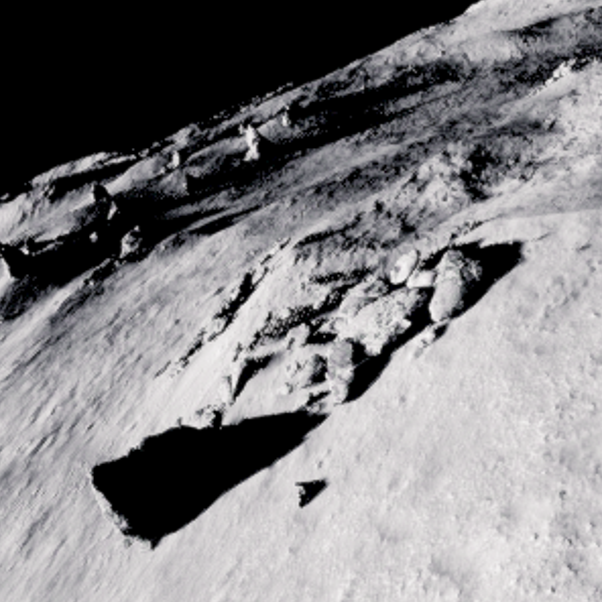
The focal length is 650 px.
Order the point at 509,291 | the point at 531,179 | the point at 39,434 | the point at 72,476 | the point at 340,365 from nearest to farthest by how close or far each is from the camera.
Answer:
the point at 509,291 < the point at 340,365 < the point at 531,179 < the point at 72,476 < the point at 39,434

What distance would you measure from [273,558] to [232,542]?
76.4 inches

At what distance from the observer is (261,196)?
74.7 m

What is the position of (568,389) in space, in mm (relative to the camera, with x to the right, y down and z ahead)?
(4131, 1381, 9636)

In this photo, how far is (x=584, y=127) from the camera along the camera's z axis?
2417 centimetres

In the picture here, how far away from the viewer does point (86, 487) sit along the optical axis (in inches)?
892

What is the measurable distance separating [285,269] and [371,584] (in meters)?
16.4

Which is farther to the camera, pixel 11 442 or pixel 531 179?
pixel 11 442

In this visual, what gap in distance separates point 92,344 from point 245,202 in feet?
119

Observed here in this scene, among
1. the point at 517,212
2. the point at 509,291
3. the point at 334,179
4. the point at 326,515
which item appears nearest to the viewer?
the point at 326,515

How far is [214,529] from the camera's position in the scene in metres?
13.8

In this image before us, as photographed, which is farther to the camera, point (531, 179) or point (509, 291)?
point (531, 179)

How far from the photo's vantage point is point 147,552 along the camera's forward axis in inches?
602

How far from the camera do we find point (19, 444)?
32.3 m

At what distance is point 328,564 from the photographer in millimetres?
9789

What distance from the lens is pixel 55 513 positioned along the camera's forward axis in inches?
878

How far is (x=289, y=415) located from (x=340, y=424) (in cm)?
217

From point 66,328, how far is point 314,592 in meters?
45.4

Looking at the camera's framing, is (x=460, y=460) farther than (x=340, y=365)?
No

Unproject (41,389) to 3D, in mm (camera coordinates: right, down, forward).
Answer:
(-14975, 5431, 38923)

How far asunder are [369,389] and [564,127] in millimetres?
16995

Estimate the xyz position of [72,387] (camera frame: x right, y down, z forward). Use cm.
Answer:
(-1213, 487, 3563)

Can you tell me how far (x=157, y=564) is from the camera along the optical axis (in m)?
14.4
